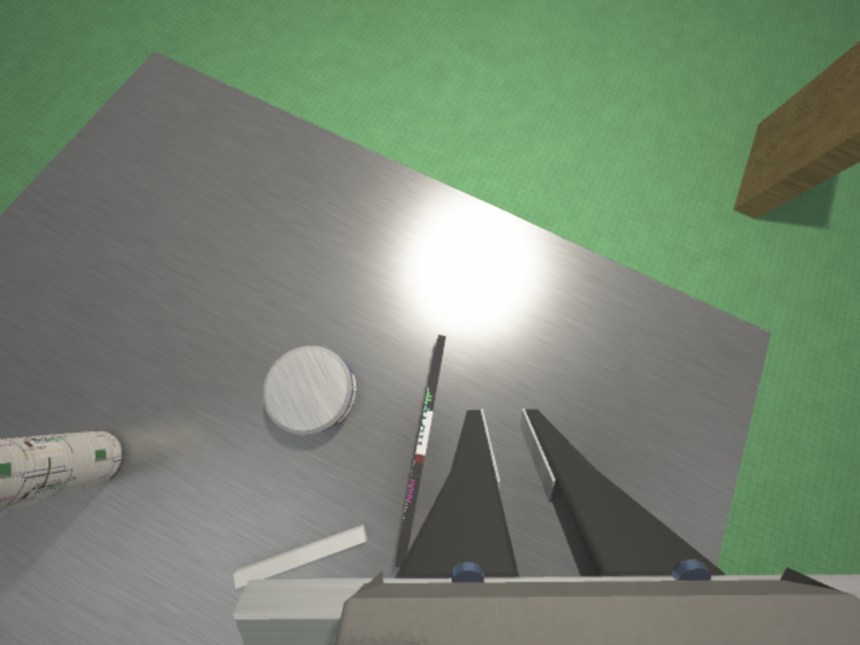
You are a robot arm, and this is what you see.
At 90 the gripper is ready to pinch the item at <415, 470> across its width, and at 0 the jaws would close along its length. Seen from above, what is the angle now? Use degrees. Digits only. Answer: 79
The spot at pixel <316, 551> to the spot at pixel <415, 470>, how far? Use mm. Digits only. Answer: 117
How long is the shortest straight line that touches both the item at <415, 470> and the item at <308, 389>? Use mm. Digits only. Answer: 73
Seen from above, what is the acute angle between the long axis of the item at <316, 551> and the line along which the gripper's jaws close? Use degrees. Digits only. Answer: 17
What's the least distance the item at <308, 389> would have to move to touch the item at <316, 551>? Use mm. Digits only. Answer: 97
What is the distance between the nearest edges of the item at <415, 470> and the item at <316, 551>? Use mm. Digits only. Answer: 31
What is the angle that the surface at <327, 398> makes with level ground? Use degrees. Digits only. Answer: 0
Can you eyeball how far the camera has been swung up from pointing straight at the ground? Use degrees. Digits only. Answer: 14
